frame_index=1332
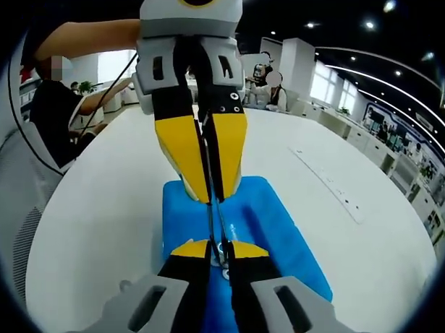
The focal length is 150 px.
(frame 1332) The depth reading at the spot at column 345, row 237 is 0.17 m.
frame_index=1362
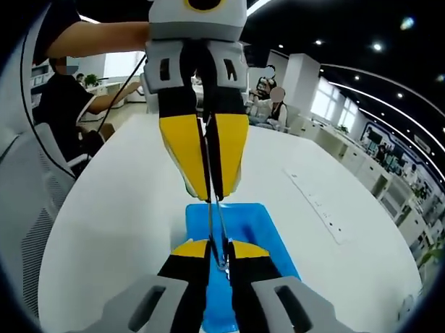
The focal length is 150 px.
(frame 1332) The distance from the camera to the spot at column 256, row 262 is 0.07 m.
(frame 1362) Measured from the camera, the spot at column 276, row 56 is 3.62 m away.
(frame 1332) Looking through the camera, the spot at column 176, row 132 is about 0.07 m away.
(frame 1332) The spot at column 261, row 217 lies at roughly 0.18 m from the camera.
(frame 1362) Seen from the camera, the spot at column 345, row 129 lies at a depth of 4.12 m.
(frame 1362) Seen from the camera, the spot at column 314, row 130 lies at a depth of 2.72 m.
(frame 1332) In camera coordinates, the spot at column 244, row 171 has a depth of 0.28 m.
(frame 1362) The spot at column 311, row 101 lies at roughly 3.68 m from the camera.
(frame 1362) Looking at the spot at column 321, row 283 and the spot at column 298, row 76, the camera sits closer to the spot at column 321, row 283.
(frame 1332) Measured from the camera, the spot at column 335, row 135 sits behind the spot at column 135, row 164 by 0.46 m.
